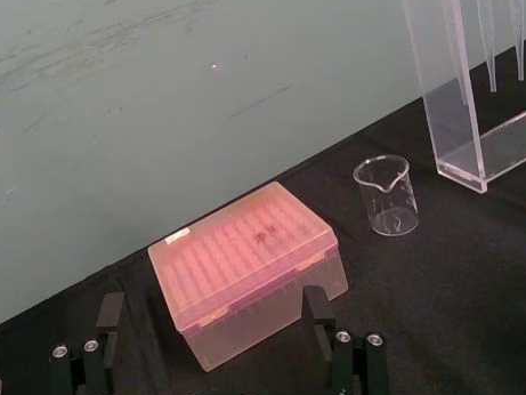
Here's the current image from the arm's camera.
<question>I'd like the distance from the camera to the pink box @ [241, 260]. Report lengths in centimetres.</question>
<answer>30.5 centimetres.</answer>
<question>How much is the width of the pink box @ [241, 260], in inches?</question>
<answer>4.6 inches.</answer>
